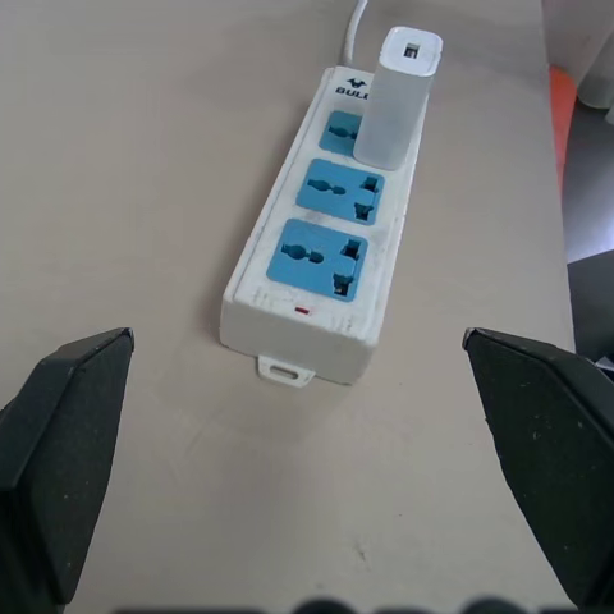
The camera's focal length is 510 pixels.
Operator: Would you mind estimating how wide the white charger near <399, 102> is (metres)? Reply in plain English.
Robot: Best guess: 0.023 metres.
Operator: Depth reading at the white charger near <399, 102> (metres)? Reply in plain English.
Robot: About 0.202 metres from the camera.
